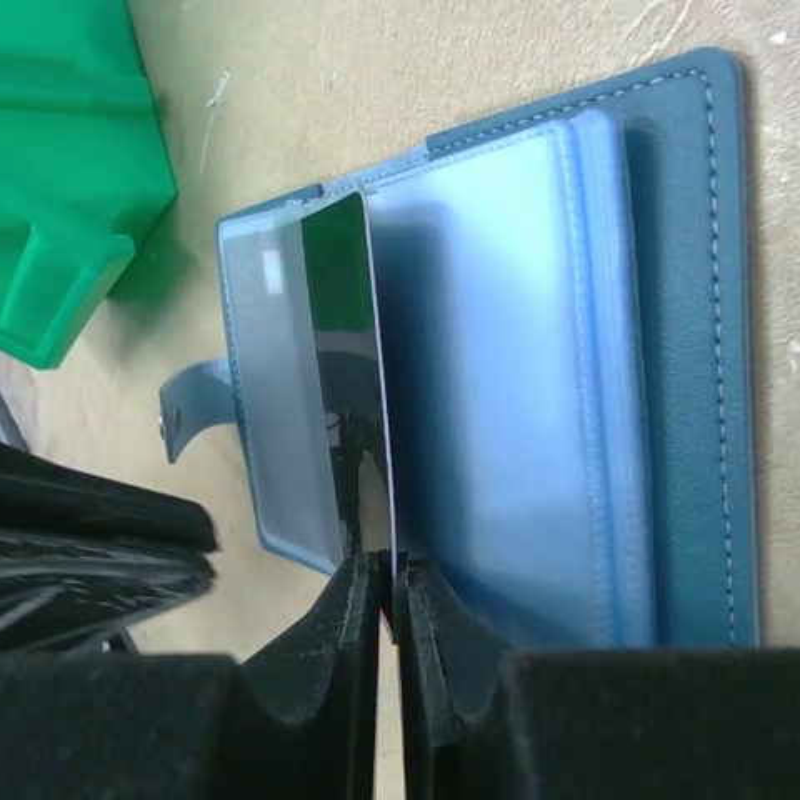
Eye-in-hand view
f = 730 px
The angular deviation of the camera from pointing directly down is 52 deg.
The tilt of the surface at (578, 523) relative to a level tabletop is 1 deg.
